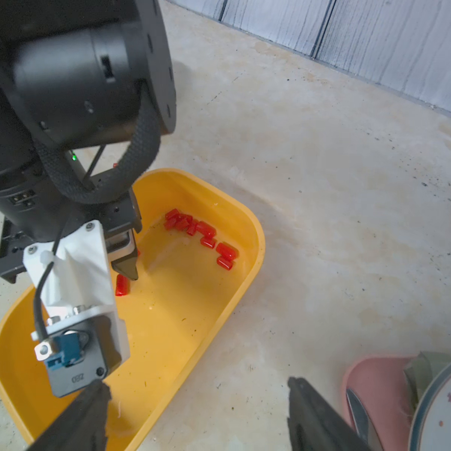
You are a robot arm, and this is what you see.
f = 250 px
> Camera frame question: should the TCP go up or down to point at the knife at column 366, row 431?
down
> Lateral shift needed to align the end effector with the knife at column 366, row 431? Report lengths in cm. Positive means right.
13.3
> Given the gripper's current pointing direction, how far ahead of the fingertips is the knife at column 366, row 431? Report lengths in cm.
5.6
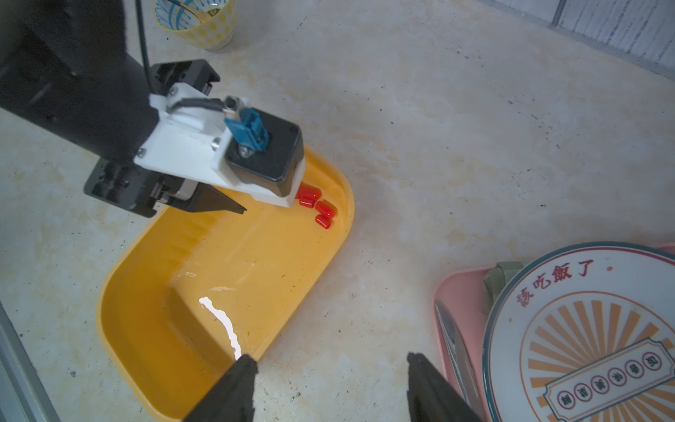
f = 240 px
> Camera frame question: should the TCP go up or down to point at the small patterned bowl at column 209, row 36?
up
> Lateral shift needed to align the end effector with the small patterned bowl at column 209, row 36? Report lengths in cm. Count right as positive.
-17.5
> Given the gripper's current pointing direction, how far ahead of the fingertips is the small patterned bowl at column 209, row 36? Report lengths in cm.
33.9
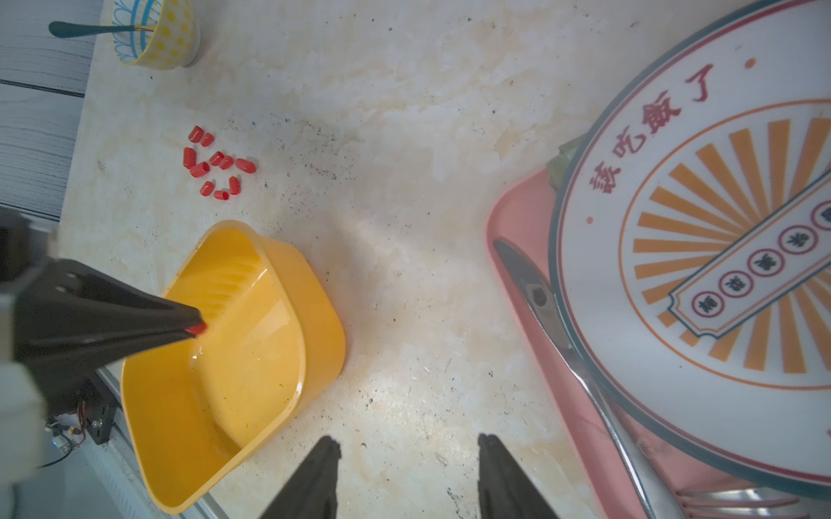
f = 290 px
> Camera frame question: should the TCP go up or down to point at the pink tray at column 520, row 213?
up
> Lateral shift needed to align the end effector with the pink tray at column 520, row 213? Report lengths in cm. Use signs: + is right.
7.5
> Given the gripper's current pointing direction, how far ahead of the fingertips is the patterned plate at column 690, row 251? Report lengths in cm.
8.1
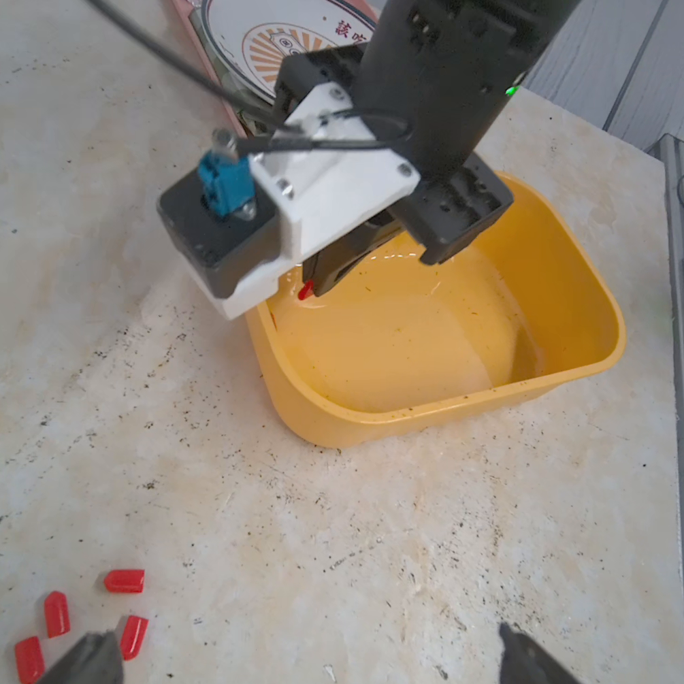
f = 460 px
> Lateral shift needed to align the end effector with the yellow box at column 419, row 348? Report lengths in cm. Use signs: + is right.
9.1
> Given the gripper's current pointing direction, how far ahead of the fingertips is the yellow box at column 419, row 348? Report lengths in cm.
23.8
